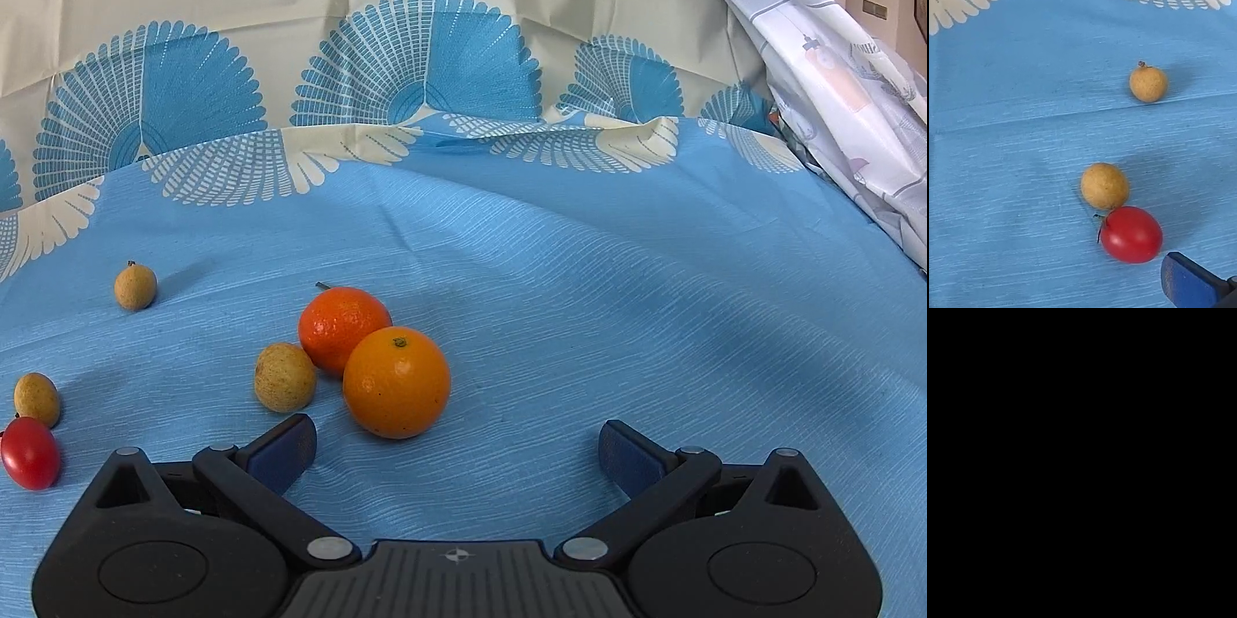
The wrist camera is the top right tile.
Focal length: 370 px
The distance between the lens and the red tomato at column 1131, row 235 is 185 millimeters.
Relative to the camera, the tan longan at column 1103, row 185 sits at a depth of 204 millimeters.
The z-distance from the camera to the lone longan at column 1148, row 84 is 243 millimeters.
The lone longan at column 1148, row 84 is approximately 28 millimeters in width.
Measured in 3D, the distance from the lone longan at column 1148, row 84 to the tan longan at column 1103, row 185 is 86 millimeters.
